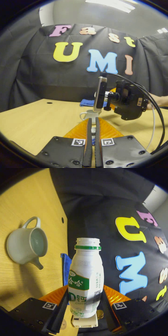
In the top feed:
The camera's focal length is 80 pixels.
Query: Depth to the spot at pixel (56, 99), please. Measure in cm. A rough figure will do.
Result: 86
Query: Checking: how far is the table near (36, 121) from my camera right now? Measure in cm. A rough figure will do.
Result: 29
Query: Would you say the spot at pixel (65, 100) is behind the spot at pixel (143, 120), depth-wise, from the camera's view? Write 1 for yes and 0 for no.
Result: 1
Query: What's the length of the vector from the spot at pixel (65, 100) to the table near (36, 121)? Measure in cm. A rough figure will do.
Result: 57
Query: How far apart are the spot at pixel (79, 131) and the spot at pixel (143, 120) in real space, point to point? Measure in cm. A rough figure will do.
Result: 48
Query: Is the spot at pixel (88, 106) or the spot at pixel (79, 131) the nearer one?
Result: spot at pixel (79, 131)
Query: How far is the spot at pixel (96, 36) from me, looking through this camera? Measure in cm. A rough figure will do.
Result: 90
